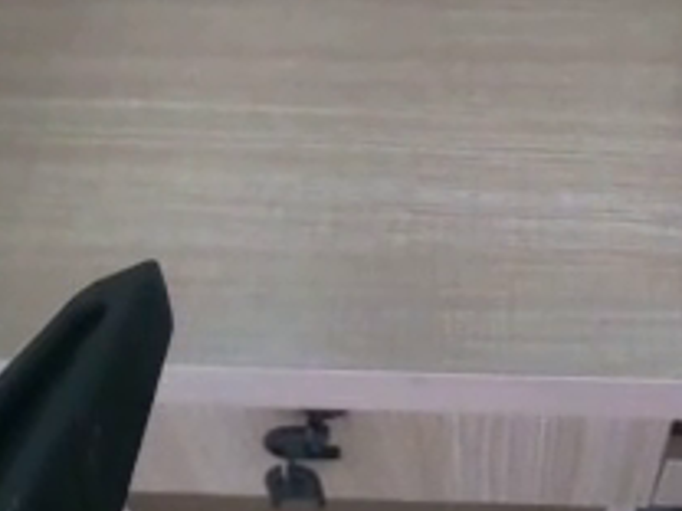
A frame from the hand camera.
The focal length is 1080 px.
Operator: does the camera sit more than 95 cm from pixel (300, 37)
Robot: No.
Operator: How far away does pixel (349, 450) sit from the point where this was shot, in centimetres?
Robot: Close to 46.2 cm.
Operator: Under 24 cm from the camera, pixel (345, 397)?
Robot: No.
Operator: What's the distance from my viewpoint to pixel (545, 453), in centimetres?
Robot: Its depth is about 46.5 cm.
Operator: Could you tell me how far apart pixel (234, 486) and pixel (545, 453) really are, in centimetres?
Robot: Around 14.2 cm.
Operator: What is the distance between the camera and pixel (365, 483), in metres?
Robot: Approximately 0.495 m.
